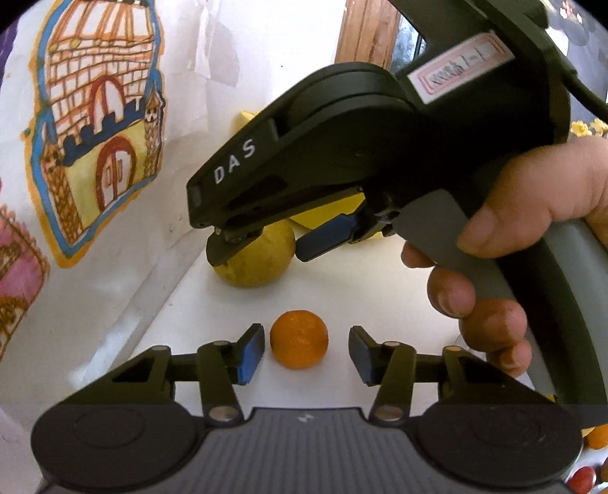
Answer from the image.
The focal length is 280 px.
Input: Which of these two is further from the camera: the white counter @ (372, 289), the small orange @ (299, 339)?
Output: white counter
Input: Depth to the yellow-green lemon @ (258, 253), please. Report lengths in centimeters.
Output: 17.0
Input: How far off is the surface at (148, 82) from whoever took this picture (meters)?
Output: 0.091
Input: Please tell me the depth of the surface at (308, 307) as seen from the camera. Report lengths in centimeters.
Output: 19.3
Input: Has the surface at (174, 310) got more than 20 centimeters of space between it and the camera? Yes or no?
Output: no
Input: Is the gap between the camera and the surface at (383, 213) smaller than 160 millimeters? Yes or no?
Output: yes
